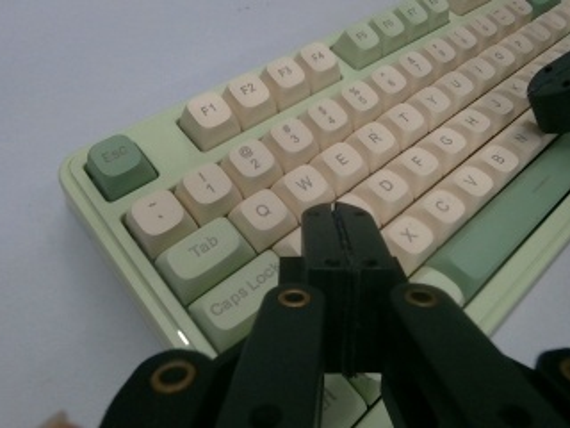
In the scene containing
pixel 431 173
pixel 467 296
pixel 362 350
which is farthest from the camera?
pixel 431 173

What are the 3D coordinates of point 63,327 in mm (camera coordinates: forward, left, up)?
(137, 78, -40)

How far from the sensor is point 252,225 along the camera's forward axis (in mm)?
128

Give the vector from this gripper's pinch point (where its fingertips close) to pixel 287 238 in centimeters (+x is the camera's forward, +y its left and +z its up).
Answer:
(1.6, 1.1, 0.0)

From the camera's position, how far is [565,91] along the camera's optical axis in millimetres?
139

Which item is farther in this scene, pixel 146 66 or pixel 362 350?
pixel 146 66

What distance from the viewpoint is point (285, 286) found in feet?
0.24

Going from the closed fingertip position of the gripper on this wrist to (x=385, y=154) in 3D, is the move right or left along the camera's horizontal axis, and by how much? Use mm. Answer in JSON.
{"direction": "right", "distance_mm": 28}

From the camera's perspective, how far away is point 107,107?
199 mm

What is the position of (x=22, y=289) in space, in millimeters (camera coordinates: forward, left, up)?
(144, 97, -28)

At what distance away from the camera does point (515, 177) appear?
0.517 feet

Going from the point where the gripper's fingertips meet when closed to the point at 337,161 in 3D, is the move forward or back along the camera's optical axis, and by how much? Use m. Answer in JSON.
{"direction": "forward", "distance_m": 0.033}

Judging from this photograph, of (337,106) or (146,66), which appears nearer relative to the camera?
(337,106)

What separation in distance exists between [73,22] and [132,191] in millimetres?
169

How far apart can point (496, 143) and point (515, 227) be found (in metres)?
0.04

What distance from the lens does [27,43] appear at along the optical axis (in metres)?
0.23

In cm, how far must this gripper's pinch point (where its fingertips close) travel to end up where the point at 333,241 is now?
3.0

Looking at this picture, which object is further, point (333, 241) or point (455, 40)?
point (455, 40)

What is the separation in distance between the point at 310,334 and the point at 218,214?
7.9 centimetres

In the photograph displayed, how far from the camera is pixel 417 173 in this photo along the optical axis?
5.71 inches

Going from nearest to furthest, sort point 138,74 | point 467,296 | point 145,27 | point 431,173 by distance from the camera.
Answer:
1. point 467,296
2. point 431,173
3. point 138,74
4. point 145,27

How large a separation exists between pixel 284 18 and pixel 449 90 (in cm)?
13.2

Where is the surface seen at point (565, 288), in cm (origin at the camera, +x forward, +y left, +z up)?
(15.5, -11.5, -3.0)

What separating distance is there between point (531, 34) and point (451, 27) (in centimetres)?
4.3

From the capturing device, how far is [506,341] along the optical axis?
0.14 metres

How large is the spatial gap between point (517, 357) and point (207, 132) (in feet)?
0.46

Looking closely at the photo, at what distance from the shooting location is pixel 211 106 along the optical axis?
0.15 metres
